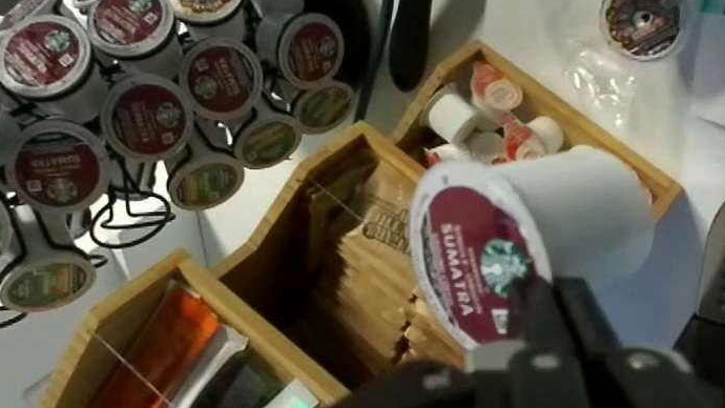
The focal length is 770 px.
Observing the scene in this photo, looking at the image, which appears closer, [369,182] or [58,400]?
[58,400]

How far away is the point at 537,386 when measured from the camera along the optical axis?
11.7 cm

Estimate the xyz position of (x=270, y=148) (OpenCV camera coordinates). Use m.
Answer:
(-0.065, -0.039, 0.556)

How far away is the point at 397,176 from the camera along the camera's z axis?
1.446ft

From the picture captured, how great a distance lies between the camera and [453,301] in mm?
202

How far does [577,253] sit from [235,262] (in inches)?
10.96

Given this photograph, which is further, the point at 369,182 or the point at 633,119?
the point at 633,119

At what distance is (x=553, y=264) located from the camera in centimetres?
16.9

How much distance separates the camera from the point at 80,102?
0.437 meters

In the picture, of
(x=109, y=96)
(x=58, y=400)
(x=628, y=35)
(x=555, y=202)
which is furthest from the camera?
(x=109, y=96)

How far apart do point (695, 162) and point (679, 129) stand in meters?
0.024

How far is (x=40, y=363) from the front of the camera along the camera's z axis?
827 mm

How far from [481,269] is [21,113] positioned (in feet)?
1.051

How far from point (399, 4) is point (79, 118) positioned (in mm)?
232

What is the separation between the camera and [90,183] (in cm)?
42.7

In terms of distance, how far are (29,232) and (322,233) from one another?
15.5cm

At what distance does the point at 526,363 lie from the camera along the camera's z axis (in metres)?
0.124

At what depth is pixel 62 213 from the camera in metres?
0.423

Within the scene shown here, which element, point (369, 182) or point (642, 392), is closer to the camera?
point (642, 392)

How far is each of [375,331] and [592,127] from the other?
19.8cm

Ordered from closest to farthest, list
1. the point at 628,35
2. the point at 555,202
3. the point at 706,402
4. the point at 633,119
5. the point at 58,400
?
the point at 706,402
the point at 555,202
the point at 58,400
the point at 628,35
the point at 633,119

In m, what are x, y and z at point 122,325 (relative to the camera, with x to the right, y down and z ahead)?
(-0.106, 0.054, 0.346)

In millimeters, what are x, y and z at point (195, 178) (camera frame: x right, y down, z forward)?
(-107, -16, 509)
